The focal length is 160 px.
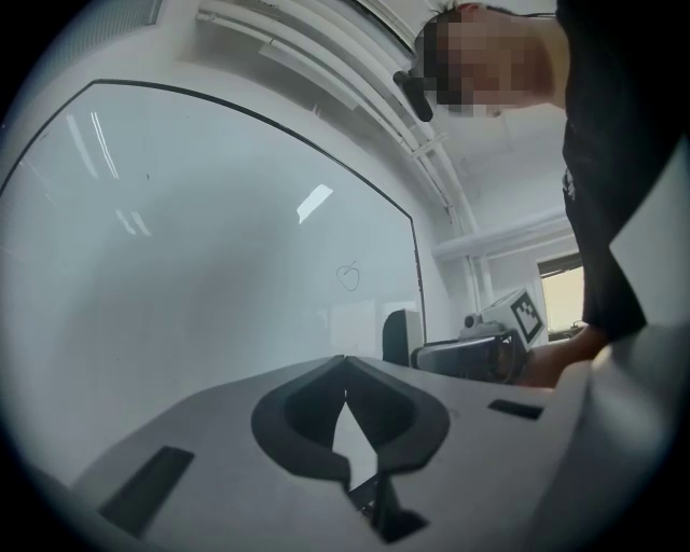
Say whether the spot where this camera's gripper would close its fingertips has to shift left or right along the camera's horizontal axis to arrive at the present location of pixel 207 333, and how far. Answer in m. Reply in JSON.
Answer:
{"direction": "left", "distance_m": 0.188}

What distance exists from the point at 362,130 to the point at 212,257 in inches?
73.78

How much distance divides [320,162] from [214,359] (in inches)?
18.79

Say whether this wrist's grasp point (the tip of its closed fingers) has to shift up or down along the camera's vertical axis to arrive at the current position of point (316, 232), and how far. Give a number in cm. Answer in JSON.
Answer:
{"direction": "up", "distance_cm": 14.2}

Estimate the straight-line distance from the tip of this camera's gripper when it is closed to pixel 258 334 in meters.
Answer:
0.174

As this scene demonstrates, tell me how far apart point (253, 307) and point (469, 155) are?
2.867m

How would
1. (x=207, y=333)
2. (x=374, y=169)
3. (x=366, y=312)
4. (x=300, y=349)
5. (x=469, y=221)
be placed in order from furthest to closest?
(x=469, y=221) > (x=374, y=169) > (x=366, y=312) > (x=300, y=349) > (x=207, y=333)

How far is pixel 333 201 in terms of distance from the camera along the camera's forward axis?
380 mm

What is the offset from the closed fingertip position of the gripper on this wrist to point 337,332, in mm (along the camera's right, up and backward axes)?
(-21, -59, -199)

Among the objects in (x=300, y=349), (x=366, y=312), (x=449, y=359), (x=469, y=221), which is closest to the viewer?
(x=449, y=359)

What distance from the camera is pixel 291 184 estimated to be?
12.13 inches

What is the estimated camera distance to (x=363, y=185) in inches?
19.29

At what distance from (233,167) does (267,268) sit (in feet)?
0.663

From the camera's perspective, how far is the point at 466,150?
1.544 meters

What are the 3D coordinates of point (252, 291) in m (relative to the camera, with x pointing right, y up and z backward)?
(-0.137, -0.024, -0.224)

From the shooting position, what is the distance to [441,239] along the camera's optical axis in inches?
80.39

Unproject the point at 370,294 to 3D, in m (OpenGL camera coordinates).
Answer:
(0.063, -0.048, -0.395)

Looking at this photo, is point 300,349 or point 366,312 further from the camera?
point 366,312

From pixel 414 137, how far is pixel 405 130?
121 millimetres

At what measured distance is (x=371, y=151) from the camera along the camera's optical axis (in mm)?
1322

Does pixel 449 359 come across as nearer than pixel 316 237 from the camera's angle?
Yes

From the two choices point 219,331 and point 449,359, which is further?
point 219,331

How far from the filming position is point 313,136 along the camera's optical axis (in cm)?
83.8

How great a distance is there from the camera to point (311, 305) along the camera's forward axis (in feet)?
0.931

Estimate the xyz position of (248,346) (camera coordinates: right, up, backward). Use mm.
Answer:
(-136, -102, -201)

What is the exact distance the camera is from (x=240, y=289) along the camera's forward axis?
213 millimetres

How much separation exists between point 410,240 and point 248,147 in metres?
0.609
